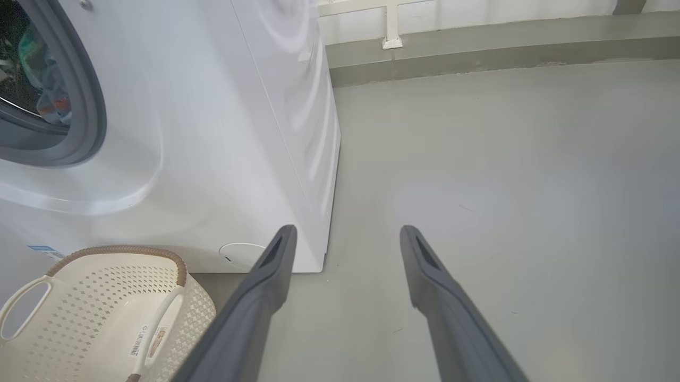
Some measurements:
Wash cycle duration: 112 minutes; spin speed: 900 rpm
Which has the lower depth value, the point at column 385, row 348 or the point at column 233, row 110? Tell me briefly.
Pretty sure it's the point at column 233, row 110.
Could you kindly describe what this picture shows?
The picture shows two grey gripper fingers above a smooth grey floor, with a white front-loading machine and a perforated cream basket on the left and a low ledge along the wall at the back.
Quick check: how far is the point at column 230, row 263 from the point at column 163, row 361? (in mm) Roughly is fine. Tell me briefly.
That's roughly 164 mm.
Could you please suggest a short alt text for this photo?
A gripper reaches over a grey floor beside a white front-loading washing machine and a cream laundry basket.
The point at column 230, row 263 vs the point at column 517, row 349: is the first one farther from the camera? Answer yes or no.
Yes
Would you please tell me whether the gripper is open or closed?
The gripper is open, with a clear gap between its two fingers.
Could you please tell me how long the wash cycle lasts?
The wash cycle lasts 112 minutes.
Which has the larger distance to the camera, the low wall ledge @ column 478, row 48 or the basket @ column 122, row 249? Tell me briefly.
Probably the low wall ledge.
